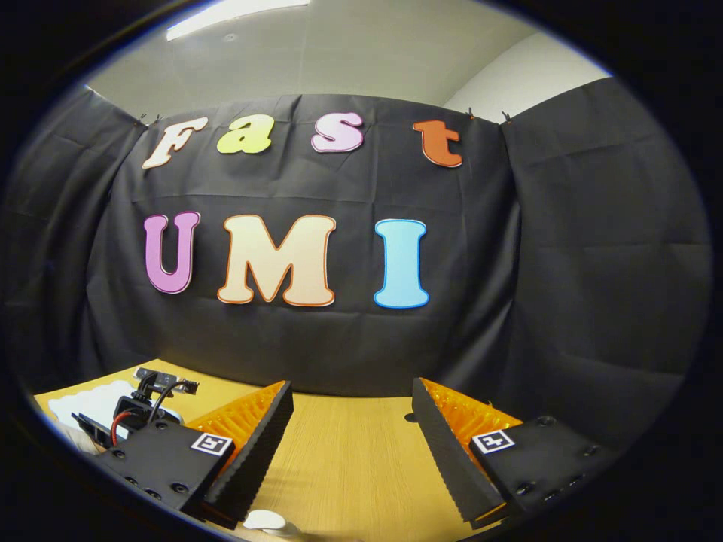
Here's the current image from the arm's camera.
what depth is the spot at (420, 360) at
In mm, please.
Approx. 739 millimeters.
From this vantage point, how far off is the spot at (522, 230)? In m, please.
Approx. 0.78 meters.
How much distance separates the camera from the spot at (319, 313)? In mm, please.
Approx. 718 millimeters.
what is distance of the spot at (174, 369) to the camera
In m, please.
Approx. 0.62 meters.
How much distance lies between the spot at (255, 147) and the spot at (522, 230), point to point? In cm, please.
Approx. 108 centimeters.
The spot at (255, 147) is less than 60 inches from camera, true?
Yep.
